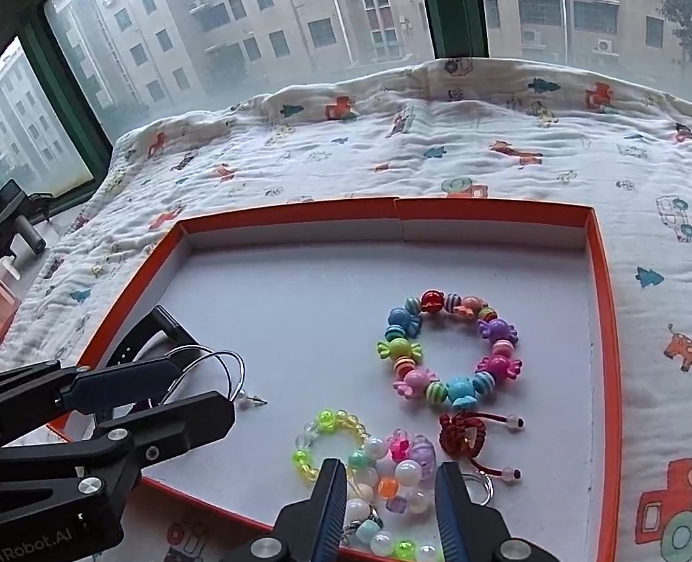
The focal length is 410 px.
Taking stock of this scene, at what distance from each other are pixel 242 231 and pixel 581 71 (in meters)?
0.364

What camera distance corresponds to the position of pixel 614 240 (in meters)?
0.210

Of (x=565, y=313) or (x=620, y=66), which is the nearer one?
(x=565, y=313)

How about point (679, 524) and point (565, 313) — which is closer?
point (679, 524)

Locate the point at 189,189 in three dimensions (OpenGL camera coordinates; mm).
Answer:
(-169, 105, -411)

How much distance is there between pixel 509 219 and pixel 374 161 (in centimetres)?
15.3

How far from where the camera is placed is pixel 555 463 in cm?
13.0

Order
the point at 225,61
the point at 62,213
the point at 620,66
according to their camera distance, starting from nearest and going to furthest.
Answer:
the point at 620,66 → the point at 225,61 → the point at 62,213

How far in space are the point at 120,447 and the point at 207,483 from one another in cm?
8.0

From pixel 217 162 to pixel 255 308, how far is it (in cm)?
26.0

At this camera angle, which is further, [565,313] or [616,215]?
[616,215]

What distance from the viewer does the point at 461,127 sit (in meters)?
0.342

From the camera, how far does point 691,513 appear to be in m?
0.096

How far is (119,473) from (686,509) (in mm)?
207

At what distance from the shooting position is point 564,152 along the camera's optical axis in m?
0.288

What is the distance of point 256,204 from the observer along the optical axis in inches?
13.47

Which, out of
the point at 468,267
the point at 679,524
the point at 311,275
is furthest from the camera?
the point at 311,275

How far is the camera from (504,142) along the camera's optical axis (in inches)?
12.20

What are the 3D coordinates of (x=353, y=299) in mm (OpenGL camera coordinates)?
(4, -10, -227)

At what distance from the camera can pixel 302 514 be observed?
0.256 feet

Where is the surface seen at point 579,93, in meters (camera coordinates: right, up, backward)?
(0.222, 0.203, -0.329)

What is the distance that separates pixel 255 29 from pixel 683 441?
56.5cm

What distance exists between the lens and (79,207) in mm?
679
